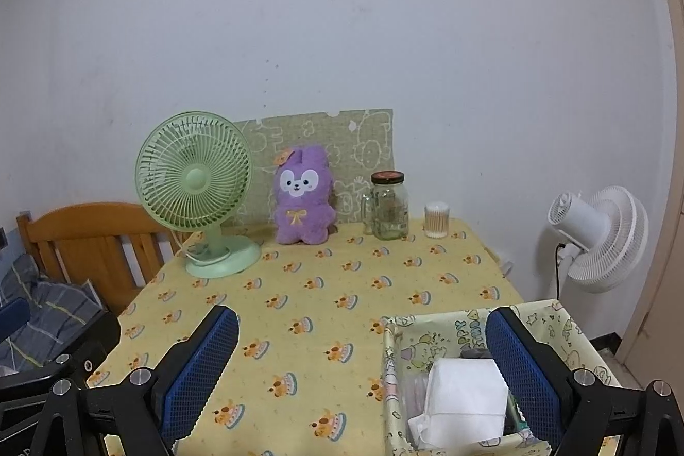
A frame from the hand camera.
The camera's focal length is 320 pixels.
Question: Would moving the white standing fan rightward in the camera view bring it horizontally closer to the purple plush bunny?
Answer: no

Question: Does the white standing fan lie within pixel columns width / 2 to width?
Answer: yes

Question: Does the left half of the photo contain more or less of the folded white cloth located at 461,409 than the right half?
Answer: less

